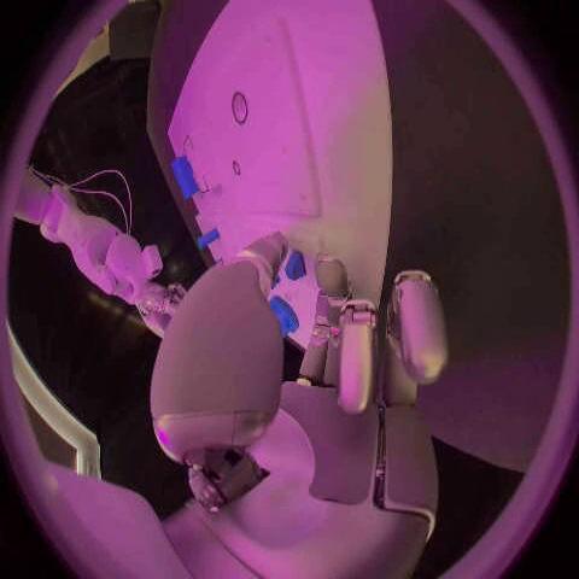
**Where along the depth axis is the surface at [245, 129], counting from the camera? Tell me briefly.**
The camera is 0.106 metres from the surface at [245, 129].

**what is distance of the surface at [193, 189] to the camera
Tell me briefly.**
The surface at [193, 189] sits about 0.227 metres away.

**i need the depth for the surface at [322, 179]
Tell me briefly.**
Approximately 0.098 metres.

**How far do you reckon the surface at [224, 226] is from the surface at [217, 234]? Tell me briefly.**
I get 0.023 metres.

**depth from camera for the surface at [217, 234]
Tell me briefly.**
The camera is 0.249 metres from the surface at [217, 234].

